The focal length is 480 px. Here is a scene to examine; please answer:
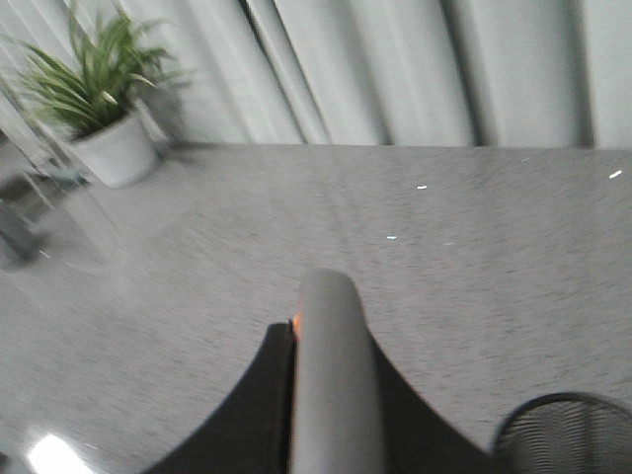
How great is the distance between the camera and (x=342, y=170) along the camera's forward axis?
0.782 meters

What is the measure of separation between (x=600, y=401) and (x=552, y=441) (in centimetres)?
4.0

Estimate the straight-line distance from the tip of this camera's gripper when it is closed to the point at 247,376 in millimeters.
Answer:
34

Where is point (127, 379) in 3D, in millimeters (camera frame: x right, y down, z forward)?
(-224, 179, 570)

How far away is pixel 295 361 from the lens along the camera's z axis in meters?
0.099

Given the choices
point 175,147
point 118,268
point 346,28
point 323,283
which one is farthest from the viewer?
point 175,147

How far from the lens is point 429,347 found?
1.479ft

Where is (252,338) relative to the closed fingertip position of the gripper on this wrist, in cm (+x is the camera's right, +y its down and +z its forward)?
(-7.7, 9.5, 43.2)

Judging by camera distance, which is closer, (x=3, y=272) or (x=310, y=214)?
(x=310, y=214)

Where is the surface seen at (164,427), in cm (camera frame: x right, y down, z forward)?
(-15.7, 20.2, 49.1)

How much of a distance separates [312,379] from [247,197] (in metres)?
0.769

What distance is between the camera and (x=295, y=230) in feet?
2.273

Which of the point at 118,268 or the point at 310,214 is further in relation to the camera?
the point at 118,268

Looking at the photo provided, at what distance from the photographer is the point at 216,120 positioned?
1.005 m

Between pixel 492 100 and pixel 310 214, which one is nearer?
pixel 492 100

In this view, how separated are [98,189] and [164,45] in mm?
404

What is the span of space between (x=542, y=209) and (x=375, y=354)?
19.89 inches

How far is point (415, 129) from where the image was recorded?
0.735 metres

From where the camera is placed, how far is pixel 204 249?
744 mm

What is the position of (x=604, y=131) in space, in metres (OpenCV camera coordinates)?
(0.335, -0.111, 0.574)

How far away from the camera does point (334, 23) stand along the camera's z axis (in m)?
0.703

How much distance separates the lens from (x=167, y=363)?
567 millimetres

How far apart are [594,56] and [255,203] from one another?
1.678ft

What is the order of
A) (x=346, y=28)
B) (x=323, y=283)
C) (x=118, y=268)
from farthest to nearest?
(x=118, y=268), (x=346, y=28), (x=323, y=283)

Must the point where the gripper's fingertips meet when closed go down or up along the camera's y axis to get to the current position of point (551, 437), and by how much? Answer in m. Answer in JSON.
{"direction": "down", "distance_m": 0.093}

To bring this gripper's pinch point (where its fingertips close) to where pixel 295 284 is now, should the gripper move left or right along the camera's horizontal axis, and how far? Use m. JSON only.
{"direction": "left", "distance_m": 0.030}

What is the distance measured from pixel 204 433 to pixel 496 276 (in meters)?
0.461
